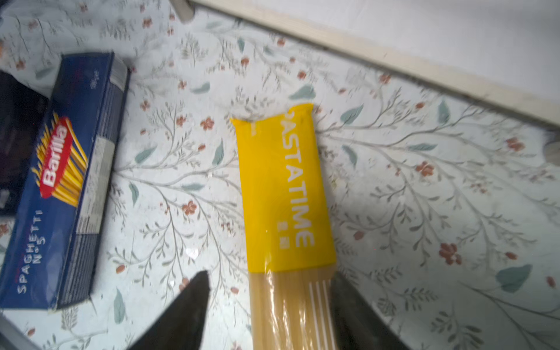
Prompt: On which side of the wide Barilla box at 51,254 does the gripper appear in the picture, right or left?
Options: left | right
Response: right

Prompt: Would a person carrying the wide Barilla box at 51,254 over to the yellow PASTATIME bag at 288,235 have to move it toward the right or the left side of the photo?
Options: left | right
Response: right

